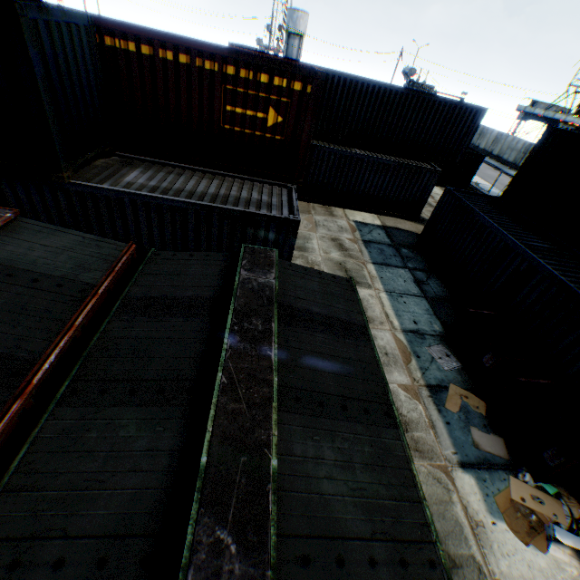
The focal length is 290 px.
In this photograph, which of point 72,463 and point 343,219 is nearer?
point 72,463

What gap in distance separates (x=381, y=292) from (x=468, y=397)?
441 cm

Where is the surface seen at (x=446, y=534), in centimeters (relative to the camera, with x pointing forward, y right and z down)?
(536, 289, 451)

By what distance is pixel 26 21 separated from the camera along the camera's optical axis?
16.5 feet

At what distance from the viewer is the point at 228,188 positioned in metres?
8.49

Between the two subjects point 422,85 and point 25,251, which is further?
point 422,85

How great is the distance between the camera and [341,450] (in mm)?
2555

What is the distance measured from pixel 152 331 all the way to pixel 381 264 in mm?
11018

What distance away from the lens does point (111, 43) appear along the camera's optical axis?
7.12 metres

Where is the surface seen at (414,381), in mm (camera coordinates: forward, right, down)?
(7965, 3422, 2526)

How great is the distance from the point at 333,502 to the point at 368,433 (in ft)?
2.43

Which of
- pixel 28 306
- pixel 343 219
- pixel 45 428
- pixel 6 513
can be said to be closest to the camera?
pixel 6 513

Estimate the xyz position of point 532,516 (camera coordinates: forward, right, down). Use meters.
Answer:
(5.89, 4.92, 4.59)

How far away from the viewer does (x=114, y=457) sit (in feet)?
7.22

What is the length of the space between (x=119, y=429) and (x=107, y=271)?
2.31 meters

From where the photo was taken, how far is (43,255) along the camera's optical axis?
12.2 feet

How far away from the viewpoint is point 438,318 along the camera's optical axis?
10391 mm

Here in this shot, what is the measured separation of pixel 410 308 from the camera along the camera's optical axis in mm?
10539

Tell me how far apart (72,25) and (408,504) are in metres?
9.96

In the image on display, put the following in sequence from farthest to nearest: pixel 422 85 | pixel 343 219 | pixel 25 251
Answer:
pixel 422 85
pixel 343 219
pixel 25 251

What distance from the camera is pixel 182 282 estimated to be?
3865mm

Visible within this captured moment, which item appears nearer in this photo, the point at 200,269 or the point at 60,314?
the point at 60,314

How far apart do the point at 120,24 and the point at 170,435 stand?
9.28 m
